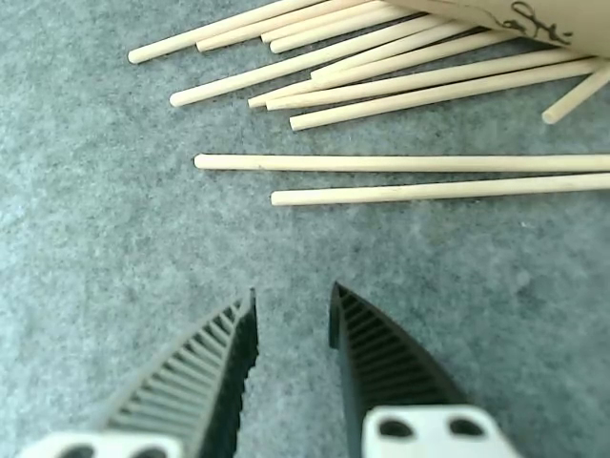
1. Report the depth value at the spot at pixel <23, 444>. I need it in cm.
15.9
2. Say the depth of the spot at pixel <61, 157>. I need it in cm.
19.0
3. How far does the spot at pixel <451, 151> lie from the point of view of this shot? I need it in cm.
16.6
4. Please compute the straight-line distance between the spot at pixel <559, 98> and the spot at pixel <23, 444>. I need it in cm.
24.1
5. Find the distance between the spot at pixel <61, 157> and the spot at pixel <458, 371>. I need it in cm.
18.3
